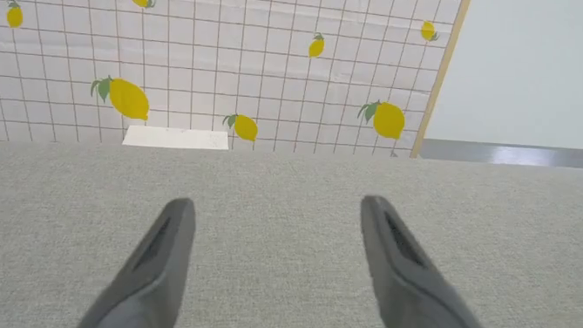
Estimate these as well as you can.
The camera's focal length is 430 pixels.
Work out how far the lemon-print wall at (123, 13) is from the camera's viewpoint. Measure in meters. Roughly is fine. 0.80 m
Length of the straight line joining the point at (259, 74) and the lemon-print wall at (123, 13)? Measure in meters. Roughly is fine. 0.29 m
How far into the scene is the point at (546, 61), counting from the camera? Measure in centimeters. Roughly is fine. 121 cm
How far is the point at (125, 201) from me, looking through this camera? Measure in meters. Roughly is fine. 0.34 m
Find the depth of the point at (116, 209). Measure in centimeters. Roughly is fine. 33 cm
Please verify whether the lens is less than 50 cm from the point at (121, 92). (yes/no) No
